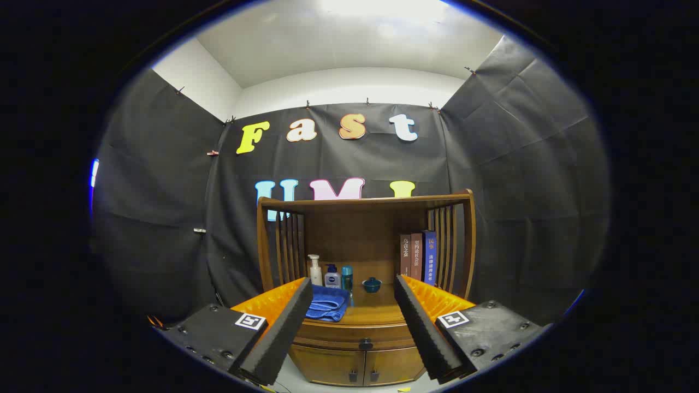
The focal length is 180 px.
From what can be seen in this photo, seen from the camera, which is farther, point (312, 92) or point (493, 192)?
point (312, 92)

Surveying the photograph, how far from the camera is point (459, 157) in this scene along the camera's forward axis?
3.562 ft

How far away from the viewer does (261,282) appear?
1061 mm

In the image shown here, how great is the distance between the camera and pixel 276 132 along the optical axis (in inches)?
49.85

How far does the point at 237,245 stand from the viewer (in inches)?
42.44

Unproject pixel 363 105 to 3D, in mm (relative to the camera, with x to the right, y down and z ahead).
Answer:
(92, -997, 1356)

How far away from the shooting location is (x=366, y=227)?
2.404ft

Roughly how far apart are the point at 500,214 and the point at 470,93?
1014mm

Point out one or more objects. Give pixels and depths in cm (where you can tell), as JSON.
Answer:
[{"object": "small blue-capped bottle", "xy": [332, 277], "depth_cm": 60.9}, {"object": "wooden cabinet", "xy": [360, 349]}, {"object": "countertop", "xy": [377, 314], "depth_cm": 43.0}, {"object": "small dark bowl", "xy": [372, 284], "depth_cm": 58.9}, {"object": "folded blue towel", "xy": [327, 303], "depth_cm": 42.9}]

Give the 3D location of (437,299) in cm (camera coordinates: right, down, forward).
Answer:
(5.5, 7.3, 9.2)

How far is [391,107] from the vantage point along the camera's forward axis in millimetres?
1340

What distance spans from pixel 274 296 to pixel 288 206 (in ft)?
1.227

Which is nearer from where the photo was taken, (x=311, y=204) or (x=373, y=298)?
(x=311, y=204)

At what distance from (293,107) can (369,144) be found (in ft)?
3.015

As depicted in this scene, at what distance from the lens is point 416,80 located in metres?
1.485

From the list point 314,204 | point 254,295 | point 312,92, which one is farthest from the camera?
point 312,92

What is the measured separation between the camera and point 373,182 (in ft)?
3.767

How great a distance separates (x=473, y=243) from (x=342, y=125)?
129.8 cm
